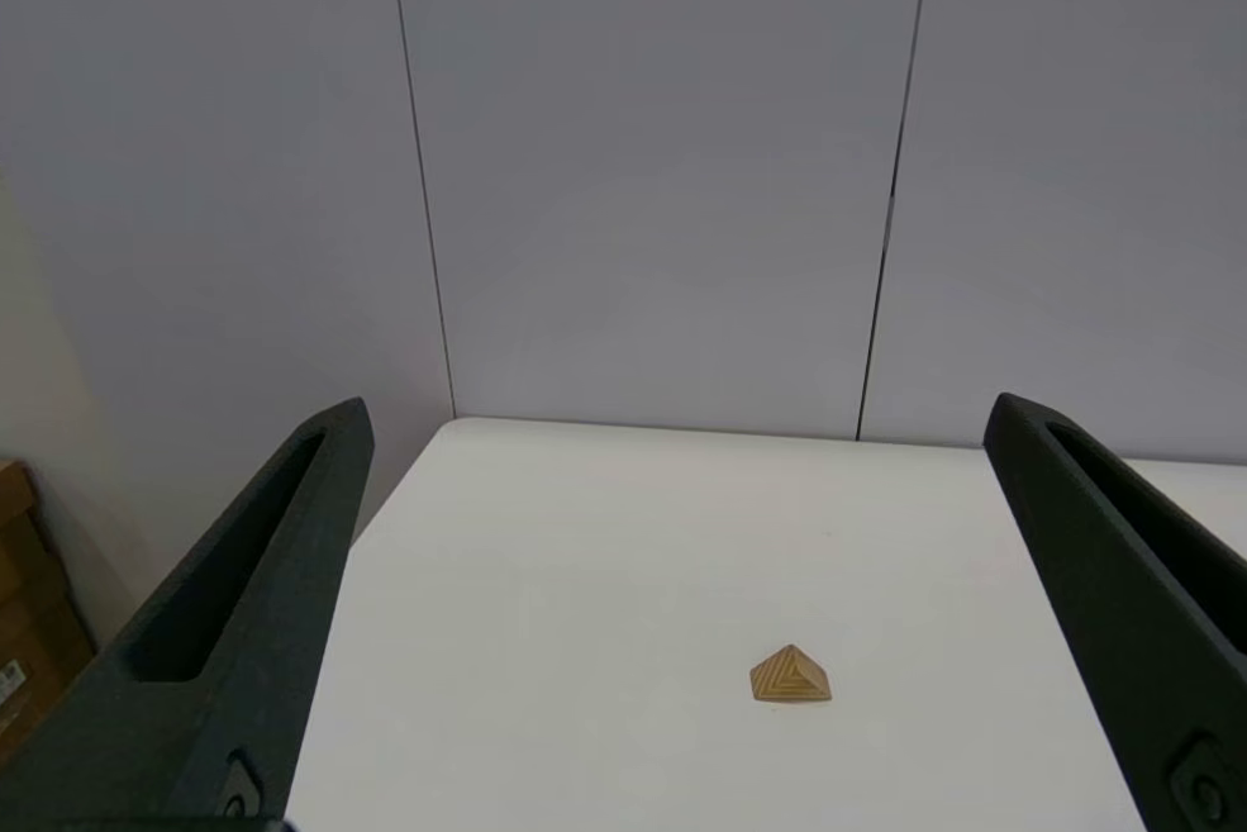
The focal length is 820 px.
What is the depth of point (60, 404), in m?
0.965
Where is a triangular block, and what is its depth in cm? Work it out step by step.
Location: (790, 678)
Edges: (750, 675), (824, 672)
Apparent size = sqrt((824 - 750)^2 + (675 - 672)^2) = 74 px
Real size ≈ 4.6 cm
Distance = focal length * real size / apparent size = 820 * 4.6 / 74 = 51.0 cm
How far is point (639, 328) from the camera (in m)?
0.746
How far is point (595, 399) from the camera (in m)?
0.792
